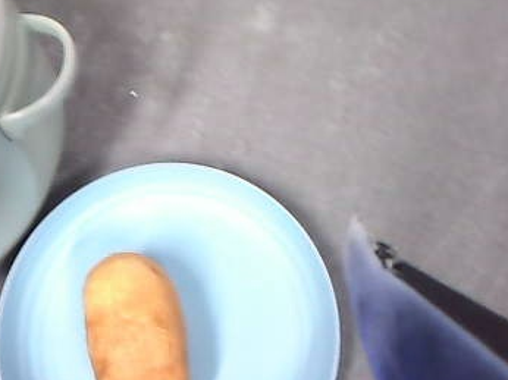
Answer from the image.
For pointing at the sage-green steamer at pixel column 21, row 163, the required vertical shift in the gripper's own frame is down.
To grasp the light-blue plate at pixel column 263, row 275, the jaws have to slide right.
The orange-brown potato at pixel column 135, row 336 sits 35.5 centimeters from the camera.
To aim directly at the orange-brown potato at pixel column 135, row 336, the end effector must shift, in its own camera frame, down.
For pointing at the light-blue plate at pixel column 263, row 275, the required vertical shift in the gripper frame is down.
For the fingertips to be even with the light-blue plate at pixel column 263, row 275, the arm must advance 23.5 centimeters.
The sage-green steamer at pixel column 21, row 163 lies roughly 27.0 centimeters from the fingertips.
